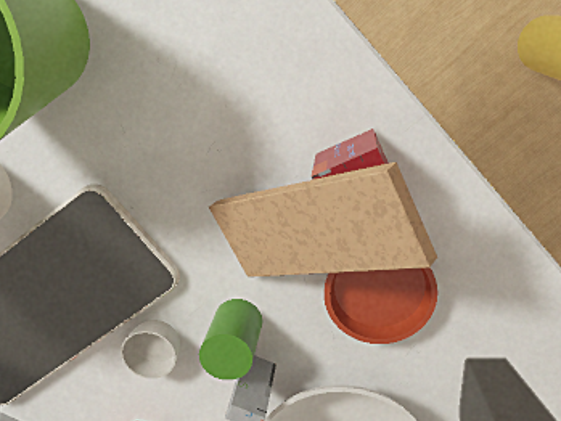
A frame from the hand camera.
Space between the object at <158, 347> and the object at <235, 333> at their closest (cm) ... 2.3 cm
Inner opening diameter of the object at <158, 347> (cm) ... 3.1 cm
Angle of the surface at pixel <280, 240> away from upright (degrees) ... 54°
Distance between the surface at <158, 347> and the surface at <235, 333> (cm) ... 7.3 cm
